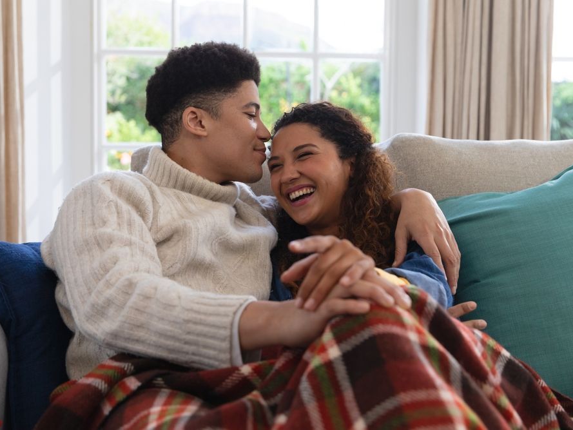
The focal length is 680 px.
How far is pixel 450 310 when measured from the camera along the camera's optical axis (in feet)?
4.54

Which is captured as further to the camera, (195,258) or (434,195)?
(434,195)

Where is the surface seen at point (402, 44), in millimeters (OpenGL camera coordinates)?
(572, 839, -3359)

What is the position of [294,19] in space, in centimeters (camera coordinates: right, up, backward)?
(4, 98, -339)

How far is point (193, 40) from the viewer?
10.9ft

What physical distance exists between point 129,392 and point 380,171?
87 cm

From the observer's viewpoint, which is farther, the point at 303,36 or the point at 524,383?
the point at 303,36

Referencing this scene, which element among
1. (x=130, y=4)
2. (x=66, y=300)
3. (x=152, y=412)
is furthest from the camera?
(x=130, y=4)

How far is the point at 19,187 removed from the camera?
111 inches

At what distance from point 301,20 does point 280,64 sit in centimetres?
24

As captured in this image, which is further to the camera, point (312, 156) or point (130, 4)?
point (130, 4)

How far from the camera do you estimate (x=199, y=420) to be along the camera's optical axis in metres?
0.91

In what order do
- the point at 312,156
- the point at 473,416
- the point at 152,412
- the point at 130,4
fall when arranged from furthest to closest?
the point at 130,4
the point at 312,156
the point at 152,412
the point at 473,416

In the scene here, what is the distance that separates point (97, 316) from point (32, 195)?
205cm

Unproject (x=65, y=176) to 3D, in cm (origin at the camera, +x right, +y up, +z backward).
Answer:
(-106, 18, -323)

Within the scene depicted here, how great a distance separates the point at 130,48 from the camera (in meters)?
3.32

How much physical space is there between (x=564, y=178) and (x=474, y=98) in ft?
5.04

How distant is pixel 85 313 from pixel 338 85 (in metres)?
2.53

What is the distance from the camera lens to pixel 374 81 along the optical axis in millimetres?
3470

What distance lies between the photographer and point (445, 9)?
10.0 feet

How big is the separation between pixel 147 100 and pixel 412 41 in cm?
198

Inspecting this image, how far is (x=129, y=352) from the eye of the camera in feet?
3.62

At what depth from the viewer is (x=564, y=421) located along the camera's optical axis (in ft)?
3.54
